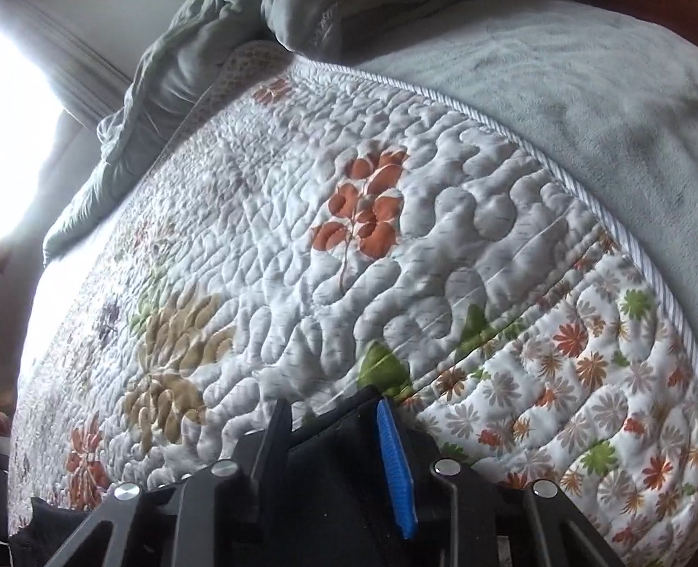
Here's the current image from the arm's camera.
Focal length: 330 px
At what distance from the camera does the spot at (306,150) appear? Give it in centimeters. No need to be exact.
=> About 26 cm.
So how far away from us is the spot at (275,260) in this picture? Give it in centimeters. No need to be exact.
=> About 21 cm.
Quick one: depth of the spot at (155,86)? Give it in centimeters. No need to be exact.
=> About 53 cm.
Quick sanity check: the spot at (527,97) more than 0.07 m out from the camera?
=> Yes.
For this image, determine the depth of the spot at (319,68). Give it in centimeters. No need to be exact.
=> About 35 cm.
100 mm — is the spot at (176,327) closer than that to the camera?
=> No.
